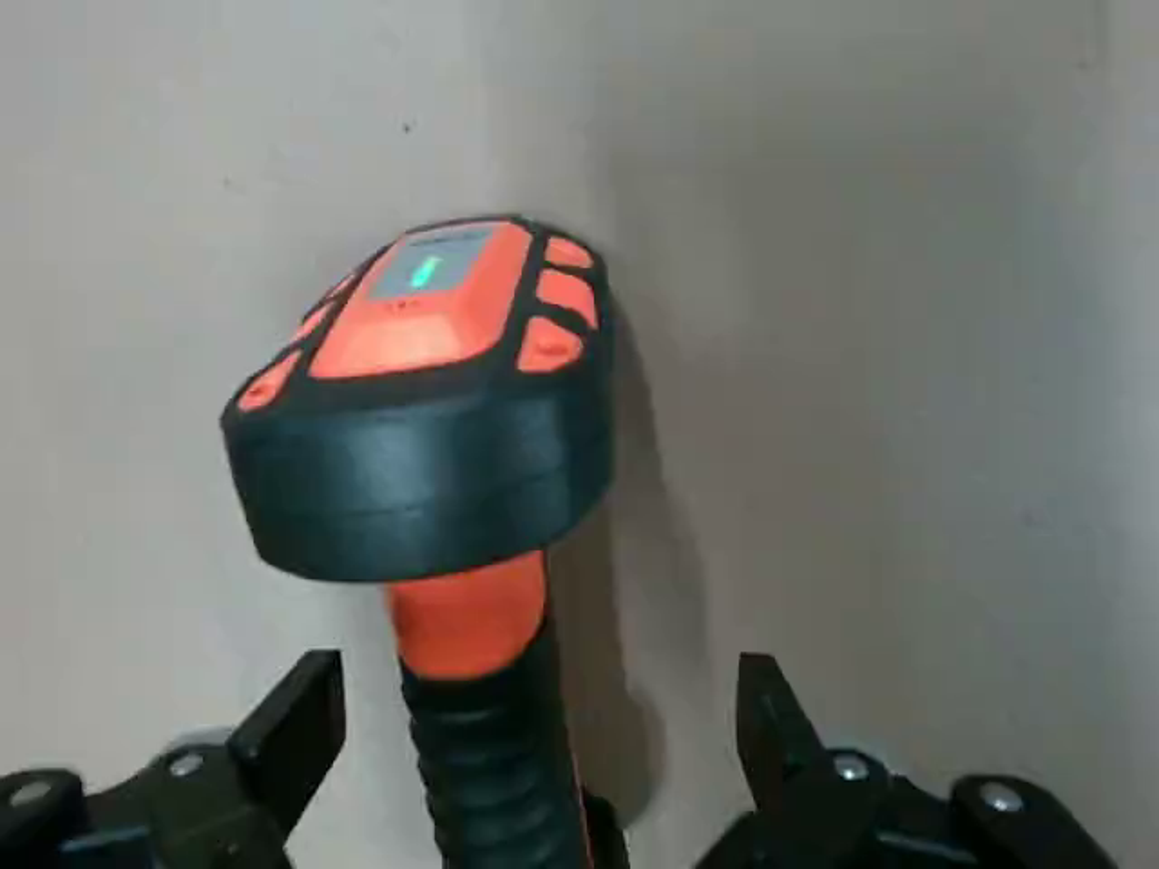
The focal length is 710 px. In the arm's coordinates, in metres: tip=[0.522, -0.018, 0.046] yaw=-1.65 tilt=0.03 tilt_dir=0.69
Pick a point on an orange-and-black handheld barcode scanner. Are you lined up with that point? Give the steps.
Orange-and-black handheld barcode scanner: pixel (421, 442)
Where the gripper would land: (545, 672)
Gap right in the image ~ -0.012 m
Gap up in the image ~ 0.056 m
Image right, in the arm's axes = (cos(yaw), sin(yaw)) = (cos(-1.65), sin(-1.65)) = (-0.079, -0.997)
Image up, in the arm's axes = (-sin(yaw), cos(yaw)) = (0.997, -0.079)
Move = gap right * image right + gap up * image up = -0.012 * (-0.079, -0.997) + 0.056 * (0.997, -0.079) = (0.057, 0.008) m
Goal = tip + move = (0.522, -0.018) + (0.057, 0.008) = (0.579, -0.010) m
Distance to move = sqrt(0.057**2 + 0.008**2) = 0.058 m
Lined up (within 0.02 m)? 0.058 >= 0.02, so no
